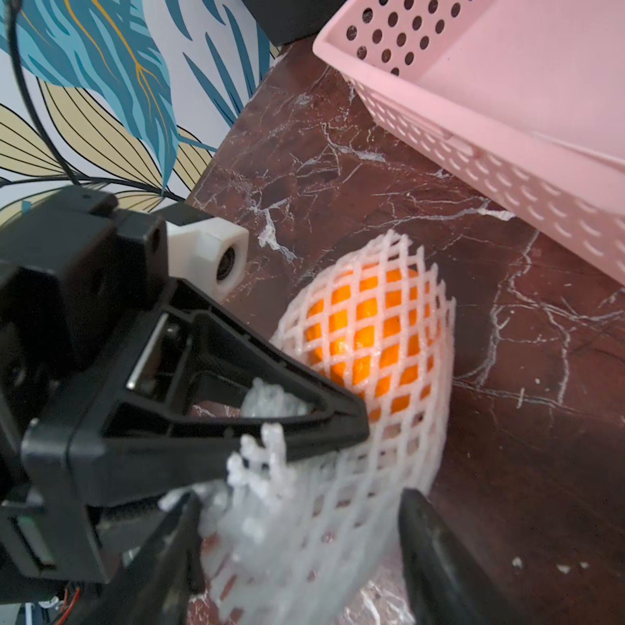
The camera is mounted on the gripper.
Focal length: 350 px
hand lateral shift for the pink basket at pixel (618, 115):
0.166 m to the right
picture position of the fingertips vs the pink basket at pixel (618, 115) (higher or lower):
lower
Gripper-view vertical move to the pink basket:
up
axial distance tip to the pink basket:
0.145 m
